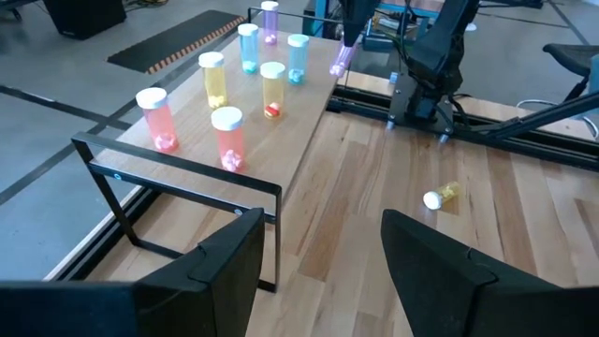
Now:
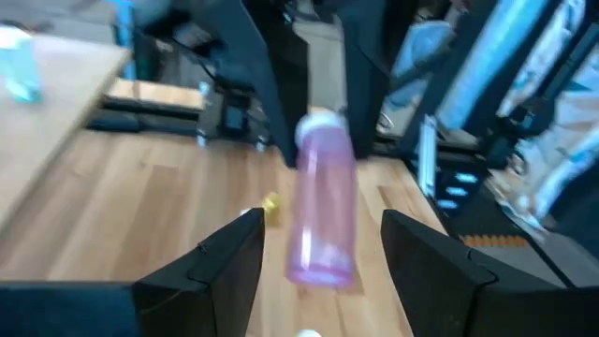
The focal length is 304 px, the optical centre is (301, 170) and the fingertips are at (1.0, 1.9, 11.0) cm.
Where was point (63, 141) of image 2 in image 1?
[318, 119]
